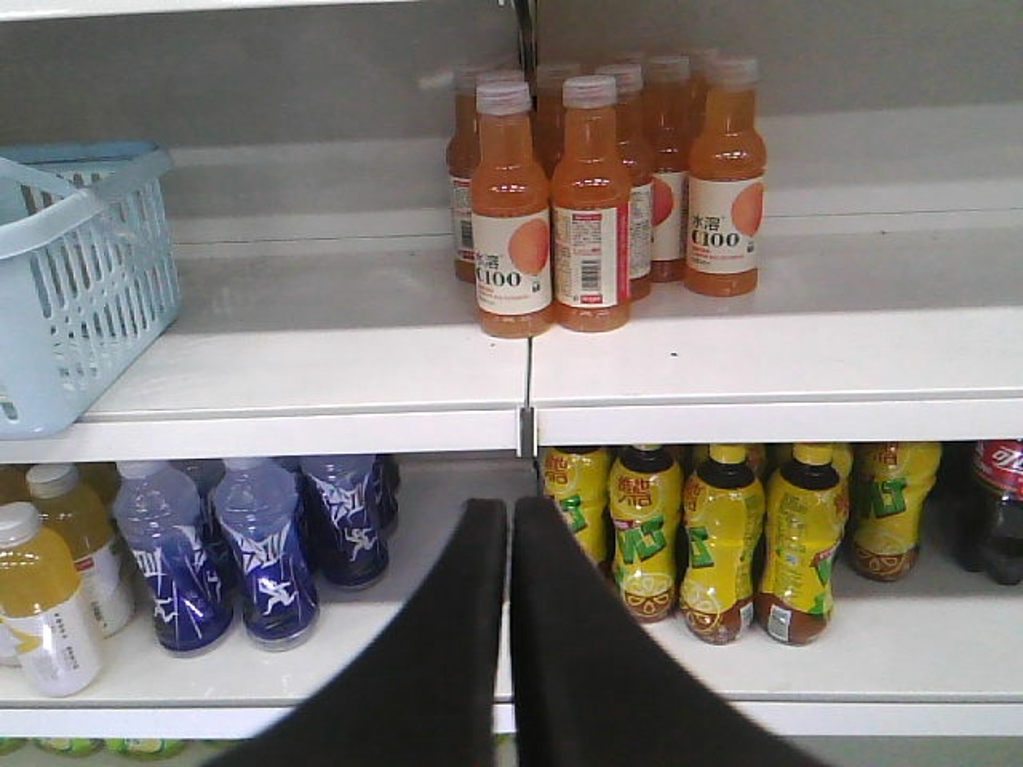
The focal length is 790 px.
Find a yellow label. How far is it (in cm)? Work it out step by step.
Position in the image: (723, 518)
Edge pixels: (689, 542), (753, 549)
Size in the image = √((753 - 689)² + (549 - 542)²) = 64 px
Actual size ≈ 5.4 cm
Depth = focal length × actual size / size in the image = 790 × 5.4 / 64 = 66.7 cm
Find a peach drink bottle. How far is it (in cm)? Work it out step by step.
Position in the image: (592, 184)
Edge pixels: (591, 75), (591, 331)
Size in the image = 331 - 75 = 256 px
Actual size ≈ 19.8 cm
Depth = focal length × actual size / size in the image = 790 × 19.8 / 256 = 61.1 cm
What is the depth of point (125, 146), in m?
0.69
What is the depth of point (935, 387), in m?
0.54
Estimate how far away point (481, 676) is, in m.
0.07
